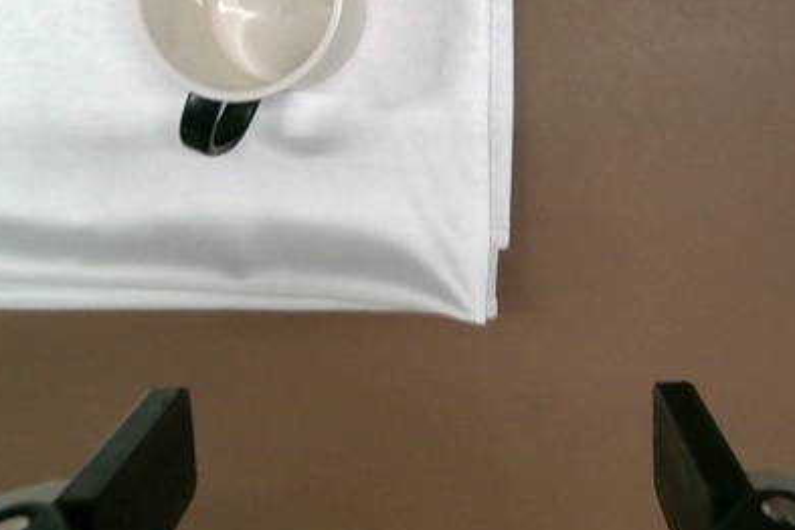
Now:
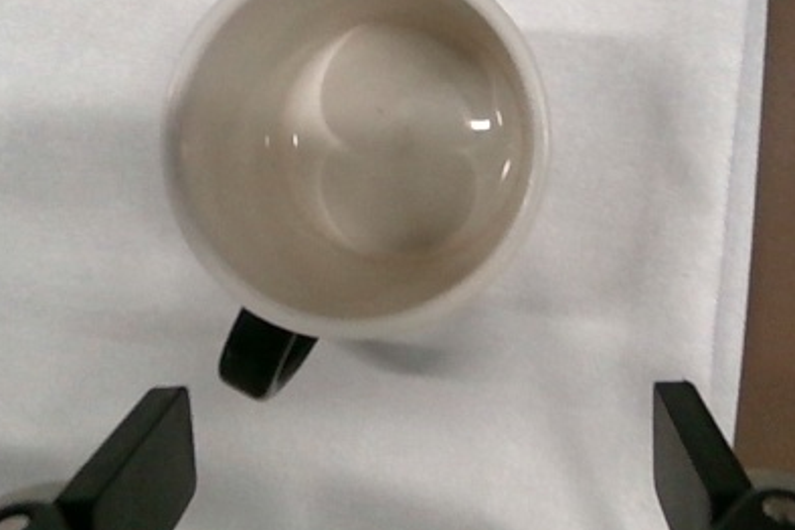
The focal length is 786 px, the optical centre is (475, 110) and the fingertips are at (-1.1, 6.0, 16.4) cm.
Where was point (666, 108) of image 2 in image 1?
out of view
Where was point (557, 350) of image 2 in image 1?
[398, 130]
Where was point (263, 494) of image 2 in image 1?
[223, 235]
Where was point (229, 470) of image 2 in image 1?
[200, 223]
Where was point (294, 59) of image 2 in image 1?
out of view
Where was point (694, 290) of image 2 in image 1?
[471, 80]
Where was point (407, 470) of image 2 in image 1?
[312, 213]
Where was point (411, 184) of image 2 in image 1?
[295, 35]
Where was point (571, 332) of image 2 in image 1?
[406, 118]
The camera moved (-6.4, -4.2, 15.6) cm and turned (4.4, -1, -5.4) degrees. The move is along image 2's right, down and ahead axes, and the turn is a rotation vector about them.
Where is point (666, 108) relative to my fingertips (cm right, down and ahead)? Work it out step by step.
Match in image 1: out of view, so can't triangulate
Depth by eye ≈ 26.3 cm
Right of the camera = (x - centre x) * depth / focal length = (666 - 475) * 26.3 / 786 = 6.4 cm
Down from the camera = (y - centre y) * depth / focal length = (108 - 110) * 26.3 / 786 = -0.1 cm
From the fingertips = (right, down, depth) - fingertips = (6.4, -0.1, 26.3) - (-1.1, 6.0, 16.4) = (7.5, -6.1, 9.9) cm
Between the fingers? no
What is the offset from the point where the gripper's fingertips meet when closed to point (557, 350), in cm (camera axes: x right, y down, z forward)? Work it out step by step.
Match in image 1: (398, 130)
Lens distortion: small
With the camera's turn undone = (398, 130) rotated by (-4.4, 1, 5.4) degrees = (407, 184)
Disparity in y = 184 - 350 = -166 px
Pixels from centre = 184 - 110 = 74 px
Depth = (focal length * move down - pixels from centre * move ahead) / disparity = (786 * (-4.2) - 74 * 15.6) / (-166) = (-3301.2 - 1154.4) / (-166) = -4455.6 / (-166) = 26.8 cm
Right of the camera = (x - centre x) * depth / focal length = (557 - 475) * 26.8 / 786 = 2.8 cm
Down from the camera = (y - centre y) * depth / focal length = (350 - 110) * 26.8 / 786 = 8.2 cm
From the fingertips = (right, down, depth) - fingertips = (2.8, 8.2, 26.8) - (-1.1, 6.0, 16.4) = (3.9, 2.2, 10.4) cm
Between the fingers? no
